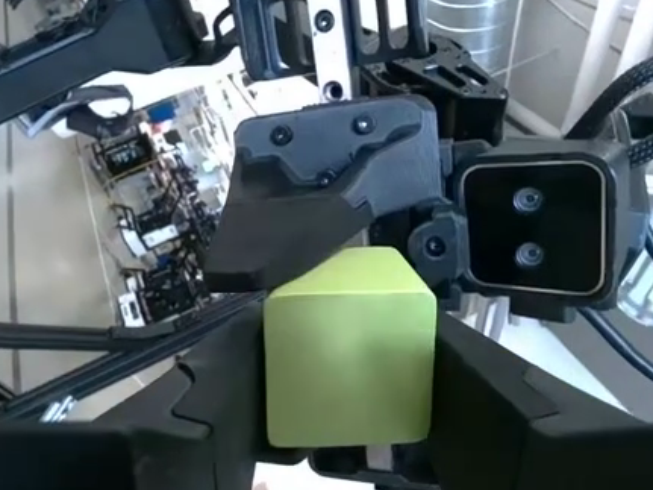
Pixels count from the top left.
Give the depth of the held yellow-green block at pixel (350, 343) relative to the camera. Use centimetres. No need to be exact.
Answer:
About 9 cm from the camera.
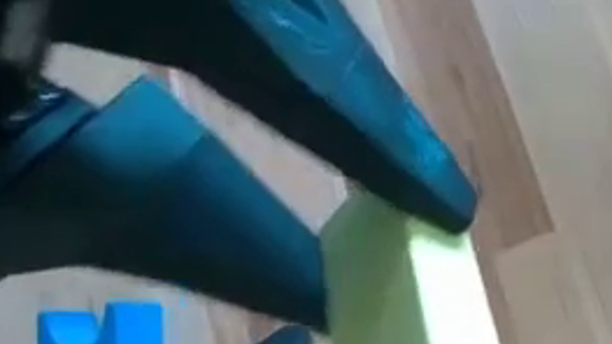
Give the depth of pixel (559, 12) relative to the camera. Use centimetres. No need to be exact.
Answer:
About 32 cm from the camera.
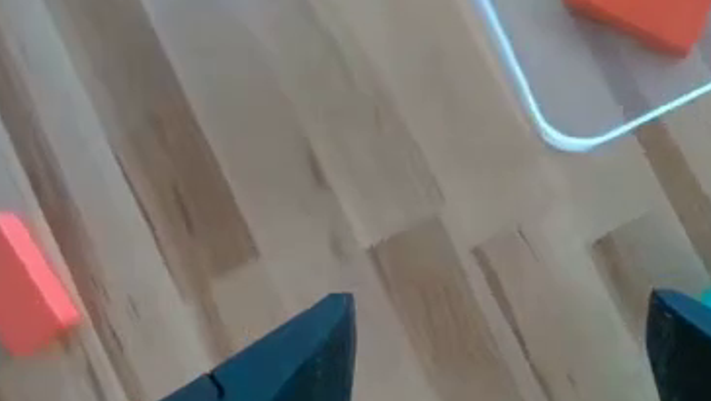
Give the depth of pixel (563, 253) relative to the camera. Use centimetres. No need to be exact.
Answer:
About 28 cm from the camera.
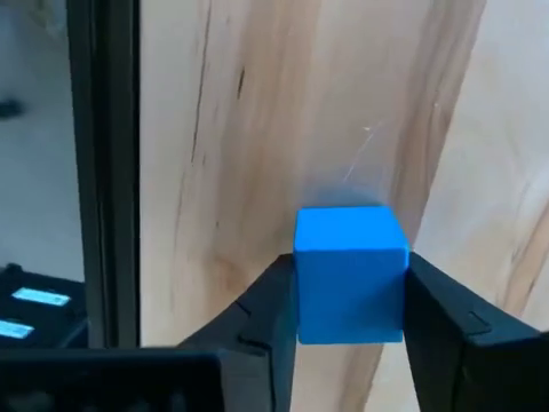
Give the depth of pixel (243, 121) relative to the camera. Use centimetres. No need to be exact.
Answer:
About 12 cm from the camera.
